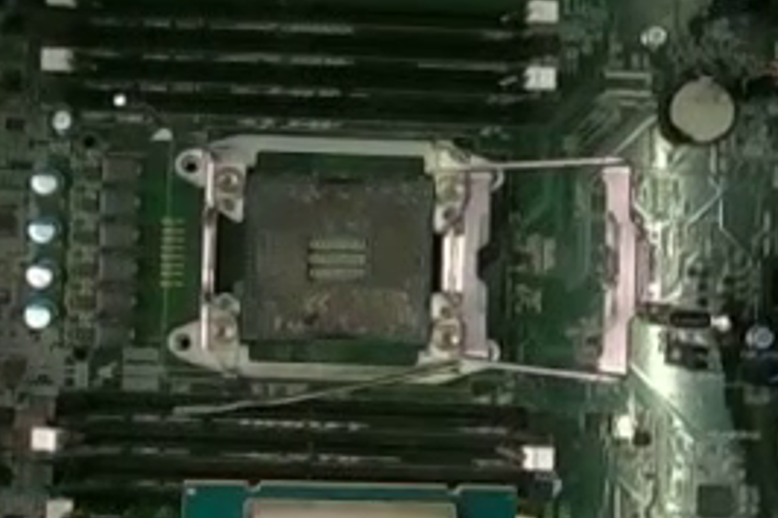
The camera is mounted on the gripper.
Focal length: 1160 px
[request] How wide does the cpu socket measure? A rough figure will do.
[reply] 3 inches
